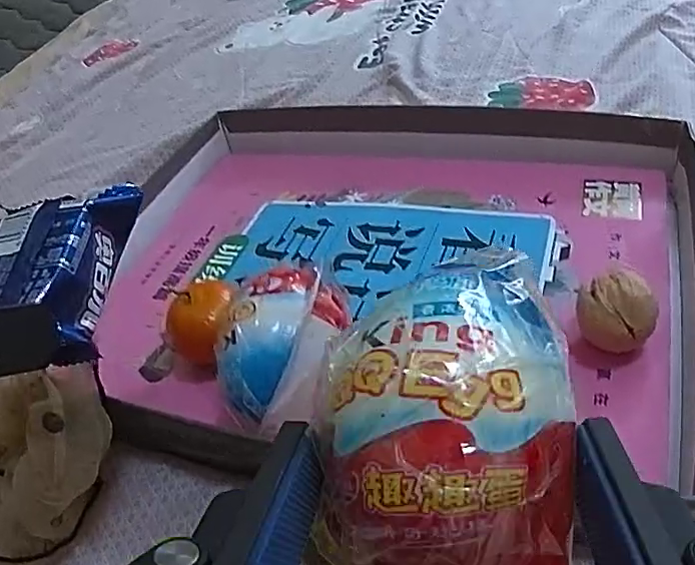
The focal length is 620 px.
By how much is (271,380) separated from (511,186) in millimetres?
182

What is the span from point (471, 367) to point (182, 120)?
0.416m

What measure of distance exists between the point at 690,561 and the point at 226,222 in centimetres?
31.6

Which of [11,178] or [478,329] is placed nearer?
[478,329]

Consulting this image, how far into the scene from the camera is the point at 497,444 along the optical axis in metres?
0.098

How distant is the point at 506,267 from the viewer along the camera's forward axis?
0.130 meters

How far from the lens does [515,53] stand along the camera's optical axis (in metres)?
0.436

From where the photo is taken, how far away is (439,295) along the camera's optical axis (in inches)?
4.67

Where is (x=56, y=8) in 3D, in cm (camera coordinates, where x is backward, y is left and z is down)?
(-84.6, 48.7, -43.0)

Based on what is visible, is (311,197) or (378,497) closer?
(378,497)

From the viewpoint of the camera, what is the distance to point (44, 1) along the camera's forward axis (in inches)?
32.47

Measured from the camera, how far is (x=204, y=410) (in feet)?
0.830

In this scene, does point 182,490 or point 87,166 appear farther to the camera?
point 87,166

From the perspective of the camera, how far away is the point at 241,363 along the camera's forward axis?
204 millimetres

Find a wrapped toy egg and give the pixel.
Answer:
(456, 428)

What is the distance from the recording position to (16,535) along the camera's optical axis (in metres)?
0.196

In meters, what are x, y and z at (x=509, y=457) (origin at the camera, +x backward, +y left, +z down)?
(-0.097, -0.026, 0.029)

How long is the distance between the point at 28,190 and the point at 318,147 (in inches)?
9.66
